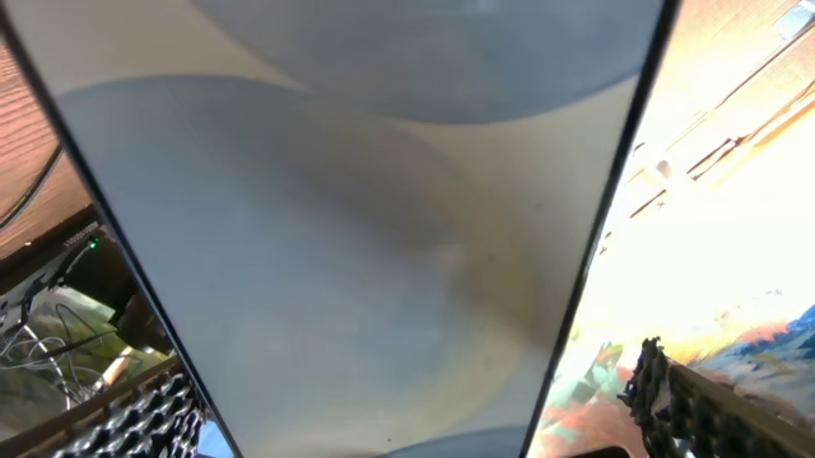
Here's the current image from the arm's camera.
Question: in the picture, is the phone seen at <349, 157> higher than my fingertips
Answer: yes

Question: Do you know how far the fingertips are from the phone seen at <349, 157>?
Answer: approx. 58 millimeters

